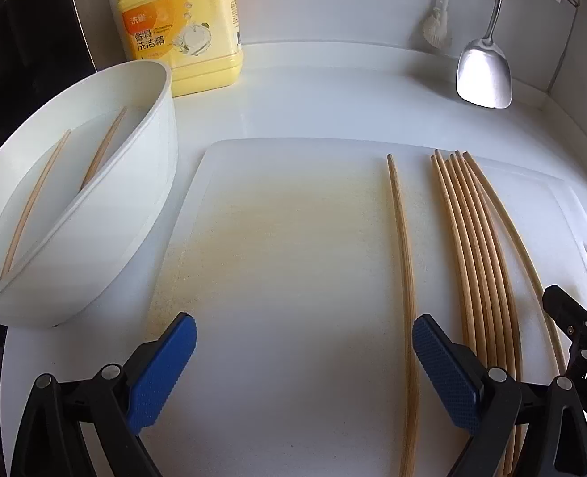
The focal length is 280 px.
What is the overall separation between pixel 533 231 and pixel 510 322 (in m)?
0.095

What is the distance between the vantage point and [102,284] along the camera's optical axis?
14.5cm

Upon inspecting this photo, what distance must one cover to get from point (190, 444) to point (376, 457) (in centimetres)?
9.0

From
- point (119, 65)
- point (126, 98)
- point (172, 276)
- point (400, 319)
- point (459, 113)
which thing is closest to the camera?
point (400, 319)

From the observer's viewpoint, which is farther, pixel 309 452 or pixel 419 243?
pixel 419 243

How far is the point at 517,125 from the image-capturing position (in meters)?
0.264

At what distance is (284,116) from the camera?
0.252 metres

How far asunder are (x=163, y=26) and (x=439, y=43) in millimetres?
356

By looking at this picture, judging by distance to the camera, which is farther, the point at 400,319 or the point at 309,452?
the point at 400,319

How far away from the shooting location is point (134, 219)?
14.7cm

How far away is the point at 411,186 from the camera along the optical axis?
182 millimetres

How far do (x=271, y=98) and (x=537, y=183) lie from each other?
0.980 ft

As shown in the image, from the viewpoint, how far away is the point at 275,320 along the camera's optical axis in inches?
5.34

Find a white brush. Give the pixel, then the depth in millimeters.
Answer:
(436, 25), 250 millimeters

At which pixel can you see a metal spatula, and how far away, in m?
(485, 70), 0.237 m

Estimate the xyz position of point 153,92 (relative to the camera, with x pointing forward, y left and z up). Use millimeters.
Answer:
(223, 144, 148)

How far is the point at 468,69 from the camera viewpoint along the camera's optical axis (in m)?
0.243

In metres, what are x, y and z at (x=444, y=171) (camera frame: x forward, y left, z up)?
(0.181, -0.114, 0.051)

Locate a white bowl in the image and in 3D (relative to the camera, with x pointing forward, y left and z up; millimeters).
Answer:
(135,217), at (148, 98, 13)

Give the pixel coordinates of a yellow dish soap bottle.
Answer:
(184, 16)

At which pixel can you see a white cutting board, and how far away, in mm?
(287, 253), 157 mm

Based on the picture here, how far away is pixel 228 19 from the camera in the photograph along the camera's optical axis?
0.748 ft
